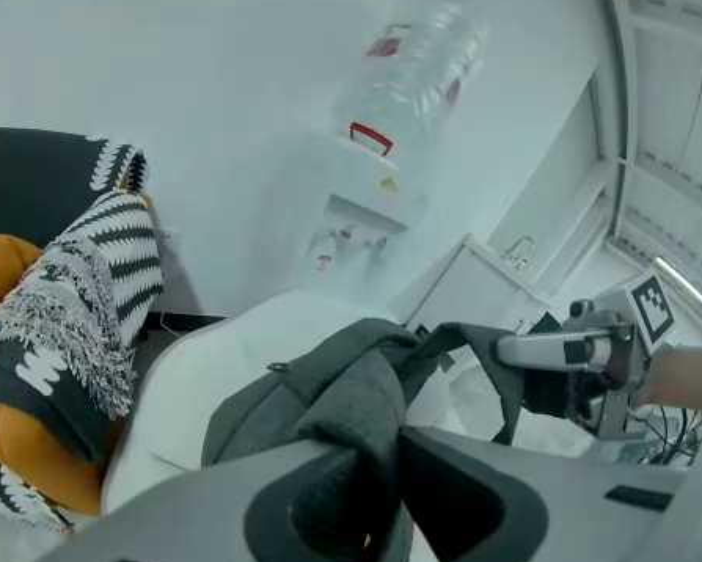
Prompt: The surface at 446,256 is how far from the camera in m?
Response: about 1.271 meters

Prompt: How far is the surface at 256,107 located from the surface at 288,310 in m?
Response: about 0.554 meters

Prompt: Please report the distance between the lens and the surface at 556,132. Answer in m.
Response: about 1.029 meters

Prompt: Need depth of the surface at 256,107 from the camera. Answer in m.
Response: about 0.566 meters

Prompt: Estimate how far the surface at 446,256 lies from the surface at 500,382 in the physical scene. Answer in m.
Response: about 1.212 meters

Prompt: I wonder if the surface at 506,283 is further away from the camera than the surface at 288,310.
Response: yes

